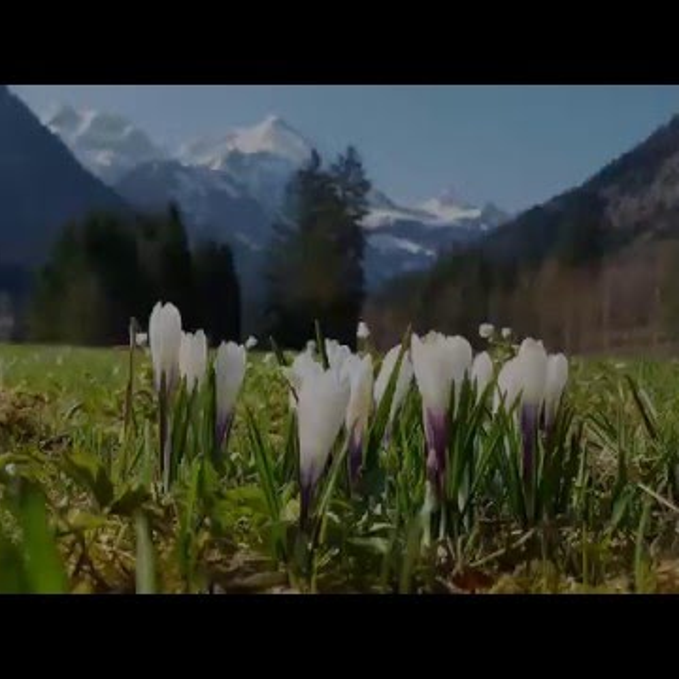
Input: i need the depth for the white crocus flower seen at x=438, y=391
Report lengths in cm.
Output: Around 92.2 cm
Input: distance camera the crocus stem seen at x=165, y=432
Report lengths in cm.
Output: Around 100.5 cm
Input: Work out how far the spot at x=504, y=491 is from the camera's viewpoint. Report lengths in cm.
Output: Around 97.5 cm
Input: depth from camera for the spot at x=419, y=472
Report lengths in cm.
Output: Around 94.6 cm
Input: Checking: how far is the white crocus flower seen at x=438, y=391 from the crocus stem seen at x=165, y=432? Report lengths in cm.
Output: Around 16.5 cm
Input: Give the depth of the spot at x=540, y=453 relative to the camera. Report lengths in cm.
Output: Around 94.3 cm
Input: How far is the spot at x=419, y=472 to the spot at x=540, y=453? Report lengths in cm.
Output: Around 6.3 cm
